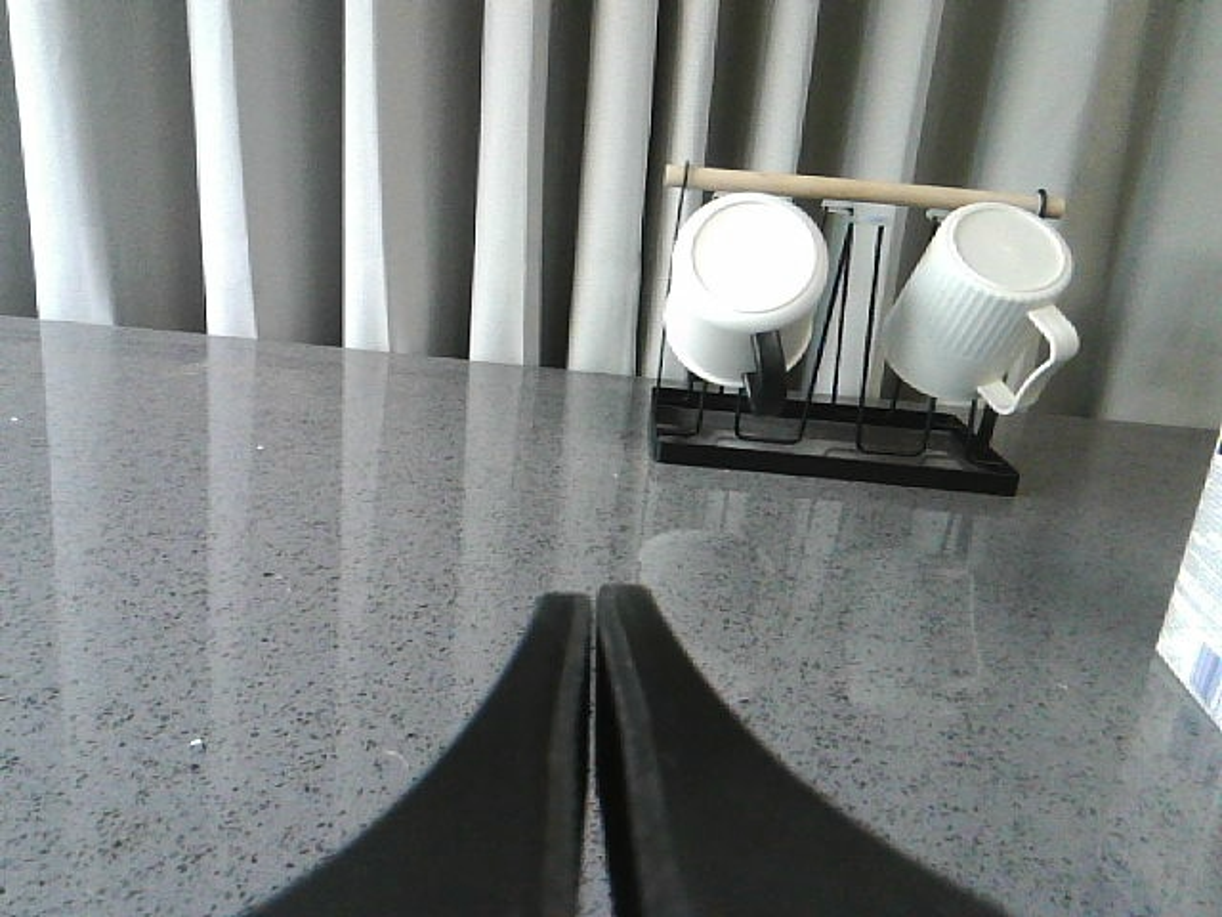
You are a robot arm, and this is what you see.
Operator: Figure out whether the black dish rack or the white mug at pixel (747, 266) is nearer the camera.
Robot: The white mug
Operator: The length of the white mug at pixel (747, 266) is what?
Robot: 11.2 centimeters
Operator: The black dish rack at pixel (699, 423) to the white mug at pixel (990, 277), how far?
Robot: 19.5 centimeters
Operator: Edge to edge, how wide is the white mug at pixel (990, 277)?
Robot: 9.4 centimeters
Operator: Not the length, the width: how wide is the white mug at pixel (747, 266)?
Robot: 7.8 centimeters
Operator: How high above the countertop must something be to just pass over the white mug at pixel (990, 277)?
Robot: 15.9 centimeters
